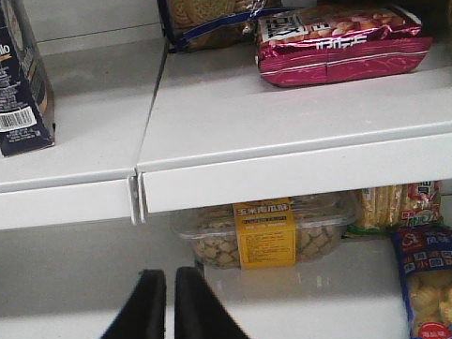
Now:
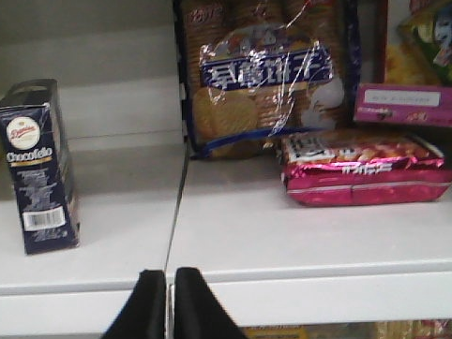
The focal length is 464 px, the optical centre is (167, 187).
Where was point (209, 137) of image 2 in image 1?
[185, 26]
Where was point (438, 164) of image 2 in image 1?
[414, 32]
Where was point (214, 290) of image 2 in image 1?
[184, 175]
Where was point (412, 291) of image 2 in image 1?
[377, 160]
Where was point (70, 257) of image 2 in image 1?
[47, 155]
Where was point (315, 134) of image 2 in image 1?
[294, 13]
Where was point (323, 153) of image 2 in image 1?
[296, 30]
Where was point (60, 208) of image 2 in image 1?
[28, 107]
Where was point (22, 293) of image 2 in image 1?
[1, 193]
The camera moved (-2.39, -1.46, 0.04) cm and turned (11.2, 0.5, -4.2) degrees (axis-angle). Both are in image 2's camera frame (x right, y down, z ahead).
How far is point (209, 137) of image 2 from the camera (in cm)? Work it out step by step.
Same point in image 1: (185, 26)
Lens distortion: small
With the camera's turn undone = (185, 26) rotated by (-11.2, -0.5, 4.2) degrees = (188, 124)
Parallax in x = 188 − 209 = -21 px
Pixels from centre = 188 − 167 = 21 px
Depth = (focal length × move right − pixels from centre × move ahead) / parallax = (464 × (-2.39) − 21 × 0.04) / (-21) = (-1108.96 − 0.84) / (-21) = -1109.8 / (-21) = 52.8 cm
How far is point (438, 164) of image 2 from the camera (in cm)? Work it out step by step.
Same point in image 1: (414, 32)
Lens distortion: small
With the camera's turn undone = (414, 32) rotated by (-11.2, -0.5, 4.2) degrees = (406, 145)
Parallax in x = 406 − 438 = -32 px
Pixels from centre = 406 − 167 = 239 px
Depth = (focal length × move right − pixels from centre × move ahead) / parallax = (464 × (-2.39) − 239 × 0.04) / (-32) = (-1108.96 − 9.56) / (-32) = -1118.52 / (-32) = 35.0 cm
